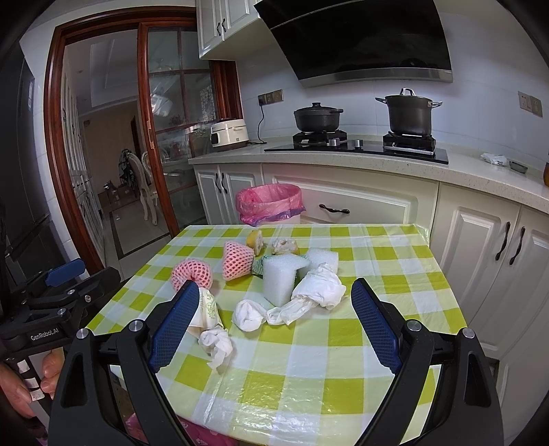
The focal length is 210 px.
For this image, determine the depth of point (137, 288). In cm, please. Number only.
=> 46
For this image, determine the depth of point (224, 282). In cm, please. Number only.
=> 46
For this image, determine the depth of point (415, 136). In cm, please. Number only.
=> 63
For this image, determine the depth of point (349, 105). In cm, please. Number only.
=> 106
For this image, determine the depth of point (211, 193). In cm, please. Number only.
=> 141
